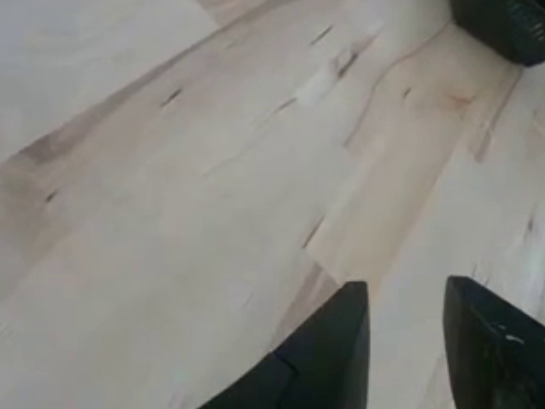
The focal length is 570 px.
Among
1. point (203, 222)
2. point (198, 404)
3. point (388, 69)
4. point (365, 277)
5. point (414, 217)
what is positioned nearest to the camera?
point (198, 404)

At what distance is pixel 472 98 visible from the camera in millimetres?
370

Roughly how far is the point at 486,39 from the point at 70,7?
0.301m

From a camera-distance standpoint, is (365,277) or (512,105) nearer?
(365,277)

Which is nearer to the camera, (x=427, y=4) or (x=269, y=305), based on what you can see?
(x=269, y=305)

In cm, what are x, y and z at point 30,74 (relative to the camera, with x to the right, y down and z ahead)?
(-8.1, -4.4, 20.6)

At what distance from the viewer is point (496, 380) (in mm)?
73

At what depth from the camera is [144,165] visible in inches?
8.45

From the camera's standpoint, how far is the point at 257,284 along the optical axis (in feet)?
0.718

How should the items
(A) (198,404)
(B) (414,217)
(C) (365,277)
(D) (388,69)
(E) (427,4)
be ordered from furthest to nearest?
(E) (427,4) > (D) (388,69) > (B) (414,217) > (C) (365,277) > (A) (198,404)

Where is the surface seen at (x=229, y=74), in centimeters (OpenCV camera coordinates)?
(-1.8, -5.8, 25.6)

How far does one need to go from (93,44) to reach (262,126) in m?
0.074

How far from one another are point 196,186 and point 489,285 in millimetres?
171

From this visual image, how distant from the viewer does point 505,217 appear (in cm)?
33.2

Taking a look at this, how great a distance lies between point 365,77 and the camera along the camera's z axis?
31.1cm

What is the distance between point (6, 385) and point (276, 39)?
0.628 ft

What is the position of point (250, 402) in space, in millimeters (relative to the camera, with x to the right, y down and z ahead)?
(-2, 21, 62)

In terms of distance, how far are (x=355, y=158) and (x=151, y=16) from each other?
11.2 cm

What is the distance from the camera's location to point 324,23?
1.022 feet

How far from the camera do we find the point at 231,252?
218 mm

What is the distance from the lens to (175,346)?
0.192 metres

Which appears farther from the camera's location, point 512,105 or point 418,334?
point 512,105

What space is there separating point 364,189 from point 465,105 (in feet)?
0.439
